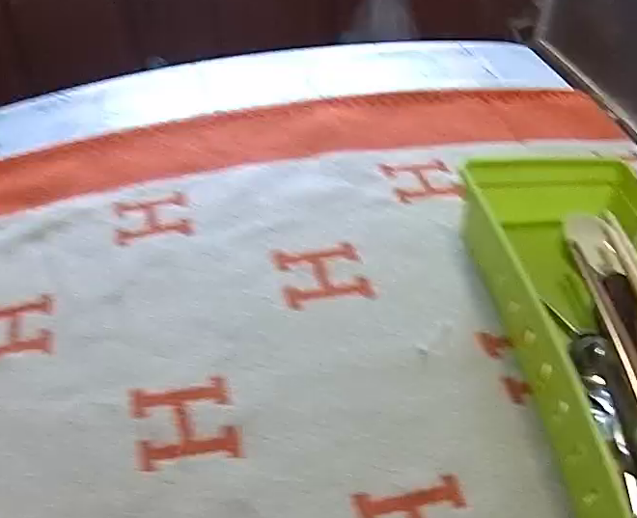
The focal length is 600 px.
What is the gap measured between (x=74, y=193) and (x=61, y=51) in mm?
741

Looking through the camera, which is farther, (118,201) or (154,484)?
(118,201)

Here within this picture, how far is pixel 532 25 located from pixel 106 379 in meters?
1.15

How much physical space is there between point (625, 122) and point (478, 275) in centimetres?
73.6

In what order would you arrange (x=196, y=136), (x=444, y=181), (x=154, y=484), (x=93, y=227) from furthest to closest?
(x=196, y=136), (x=444, y=181), (x=93, y=227), (x=154, y=484)

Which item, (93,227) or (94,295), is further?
(93,227)

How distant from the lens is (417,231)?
353mm

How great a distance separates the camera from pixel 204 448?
25.1 centimetres

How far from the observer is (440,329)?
30.0 cm

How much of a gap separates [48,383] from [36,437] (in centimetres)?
3.2

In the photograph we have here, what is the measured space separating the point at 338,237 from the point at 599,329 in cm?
15.6

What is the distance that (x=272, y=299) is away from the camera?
0.31 metres

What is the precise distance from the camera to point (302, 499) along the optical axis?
235mm

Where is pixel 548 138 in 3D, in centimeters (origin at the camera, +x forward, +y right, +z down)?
(43.5, 17.8, -10.0)

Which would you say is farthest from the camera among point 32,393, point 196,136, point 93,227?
point 196,136

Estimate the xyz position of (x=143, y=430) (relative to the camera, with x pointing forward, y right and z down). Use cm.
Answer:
(25.7, -8.1, 7.8)

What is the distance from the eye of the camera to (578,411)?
0.22 m

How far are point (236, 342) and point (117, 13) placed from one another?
0.88 meters

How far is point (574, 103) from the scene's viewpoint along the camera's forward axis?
18.94 inches

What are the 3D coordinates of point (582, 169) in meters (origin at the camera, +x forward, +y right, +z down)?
(0.342, 0.162, -0.061)

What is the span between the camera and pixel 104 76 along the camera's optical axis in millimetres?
1034

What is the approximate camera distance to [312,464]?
24.6cm

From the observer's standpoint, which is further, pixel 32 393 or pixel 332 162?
pixel 332 162
